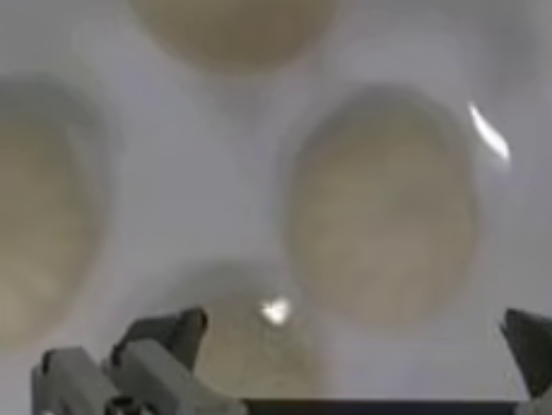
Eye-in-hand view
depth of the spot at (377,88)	32 cm
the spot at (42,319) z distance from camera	30 cm
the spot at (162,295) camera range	31 cm
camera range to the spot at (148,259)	31 cm
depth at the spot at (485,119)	32 cm
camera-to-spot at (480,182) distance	33 cm
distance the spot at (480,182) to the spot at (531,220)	3 cm
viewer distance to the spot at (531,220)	33 cm
